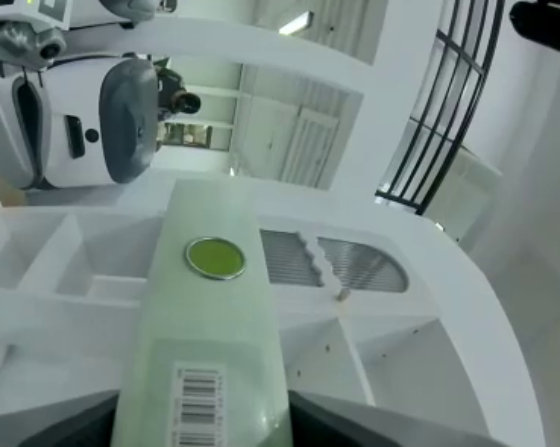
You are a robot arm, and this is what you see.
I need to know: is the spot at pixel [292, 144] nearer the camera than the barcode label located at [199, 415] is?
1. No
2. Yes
1. No
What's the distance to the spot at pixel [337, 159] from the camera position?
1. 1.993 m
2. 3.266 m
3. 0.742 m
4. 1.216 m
1. 1.993 m
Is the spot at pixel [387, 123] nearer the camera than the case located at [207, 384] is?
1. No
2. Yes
1. No
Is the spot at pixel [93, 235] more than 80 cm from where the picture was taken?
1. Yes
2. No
2. No
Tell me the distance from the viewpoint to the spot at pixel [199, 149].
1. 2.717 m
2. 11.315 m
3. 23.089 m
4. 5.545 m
4. 5.545 m
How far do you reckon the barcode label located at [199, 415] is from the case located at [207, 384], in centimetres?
1.2 cm
